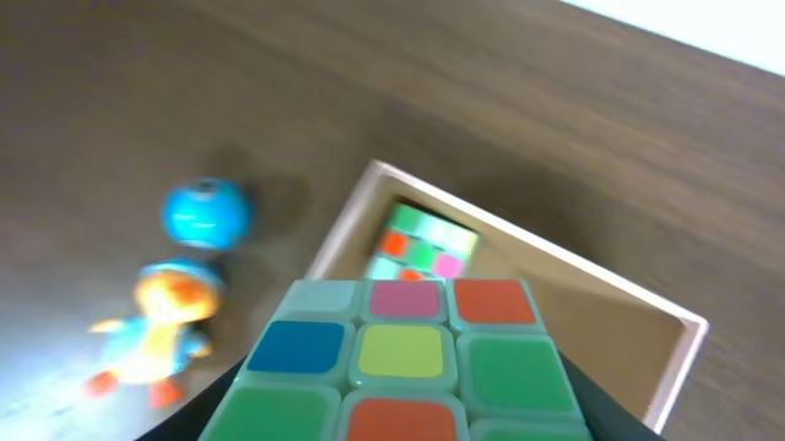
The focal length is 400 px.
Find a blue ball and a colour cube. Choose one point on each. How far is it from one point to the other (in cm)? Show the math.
Blue ball: pixel (205, 213), depth ≈ 30.7 cm
Colour cube: pixel (426, 245), depth ≈ 26.7 cm
Offset across the image ≈ 16.8 cm
Depth offset = 30.7 - 26.7 = 4.0 cm
Total distance = √(offset across the image² + depth offset²) = √(16.8² + 4.0²) = 17.3 cm
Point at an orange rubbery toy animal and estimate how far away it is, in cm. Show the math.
Position in the image: (153, 343)
Opposite edges: (142, 383), (166, 261)
Size in pixels = √((166 - 142)² + (383 - 261)²) = 124 px
Actual size ≈ 9.6 cm
Depth = focal length · actual size / size in pixels = 400 · 9.6 / 124 = 31.0 cm
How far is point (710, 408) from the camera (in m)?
0.27
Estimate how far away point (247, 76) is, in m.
0.40
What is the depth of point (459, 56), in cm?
36.4
